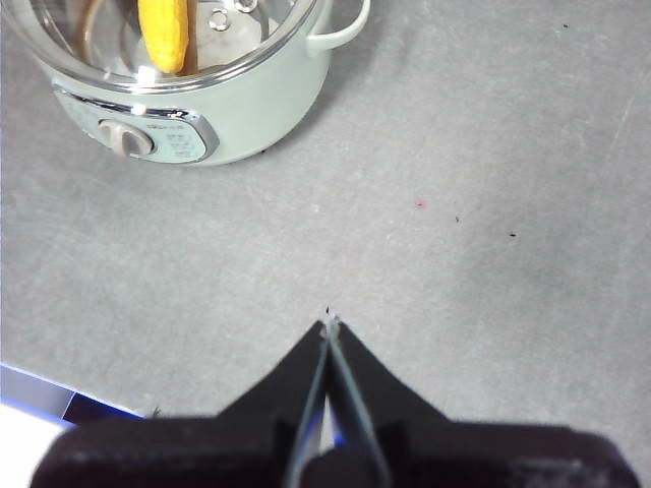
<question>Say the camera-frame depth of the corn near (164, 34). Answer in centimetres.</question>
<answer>38 cm.</answer>
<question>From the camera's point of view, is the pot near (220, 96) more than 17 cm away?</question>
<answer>Yes.</answer>
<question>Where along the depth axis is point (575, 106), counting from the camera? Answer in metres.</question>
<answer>0.47 m.</answer>
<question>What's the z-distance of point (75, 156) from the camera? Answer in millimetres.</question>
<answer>437 mm.</answer>
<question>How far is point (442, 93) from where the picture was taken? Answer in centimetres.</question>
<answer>47 cm.</answer>
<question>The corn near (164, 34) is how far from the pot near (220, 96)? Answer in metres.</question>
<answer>0.10 m.</answer>
